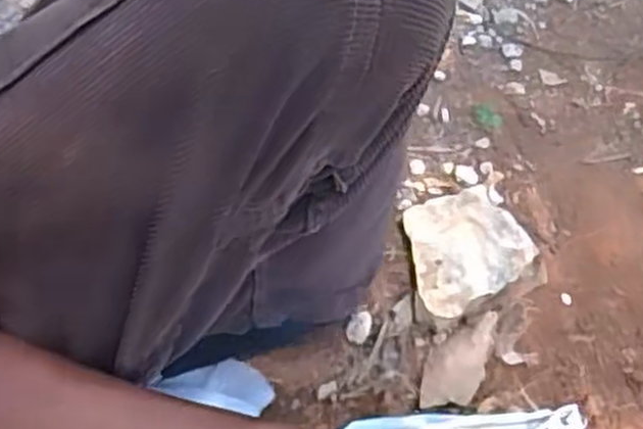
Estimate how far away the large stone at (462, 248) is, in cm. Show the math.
Edge pixels: (417, 303), (538, 248)
True span ≈ 12.3 cm
Apparent span = √((538 − 417)² + (303 − 248)²) = 133 px
Focal length ≈ 810 px
Distance = focal length × true span / apparent span = 810 × 12.3 / 133 = 74.9 cm
